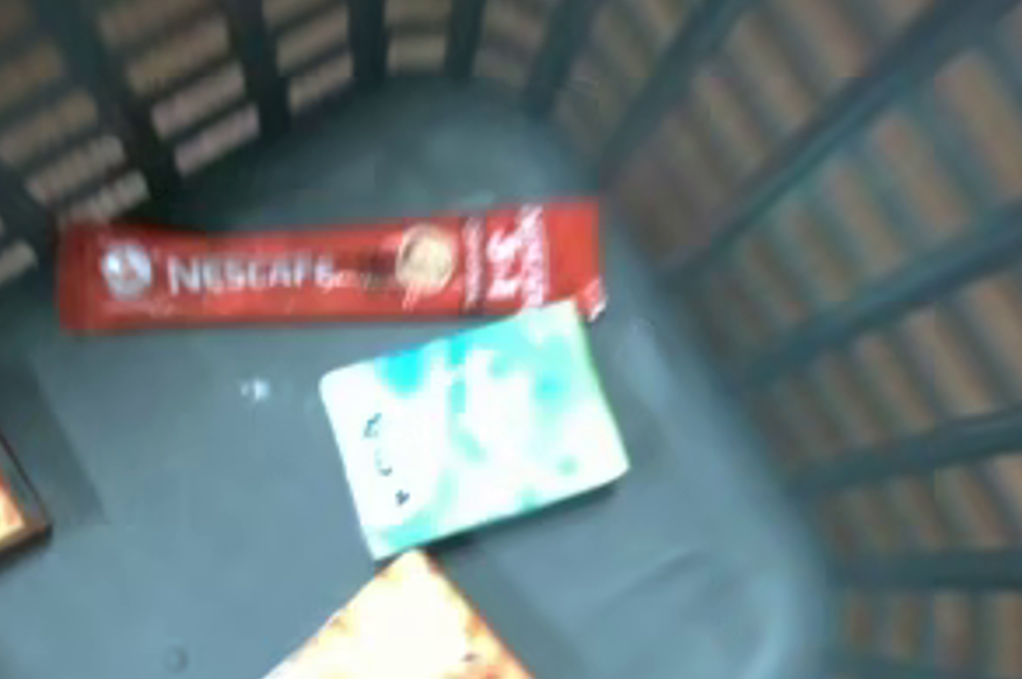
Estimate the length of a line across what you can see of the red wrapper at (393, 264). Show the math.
Physical span ≈ 15.3 cm
Edge pixels: (56, 274), (599, 258)
Span in the image = √((599 − 56)² + (274 − 258)²) = 543 px
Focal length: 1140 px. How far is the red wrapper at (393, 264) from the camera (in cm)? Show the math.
Distance from the camera = focal length × physical span ÷ span in the image = 1140 × 15.3 ÷ 543 = 32.1 cm
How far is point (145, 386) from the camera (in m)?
0.332
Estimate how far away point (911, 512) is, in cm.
27.5
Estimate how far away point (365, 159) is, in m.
0.334
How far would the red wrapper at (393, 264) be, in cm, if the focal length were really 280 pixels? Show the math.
Distance from the camera = focal length × physical span ÷ span in the image = 280 × 15.3 ÷ 543 = 7.9 cm
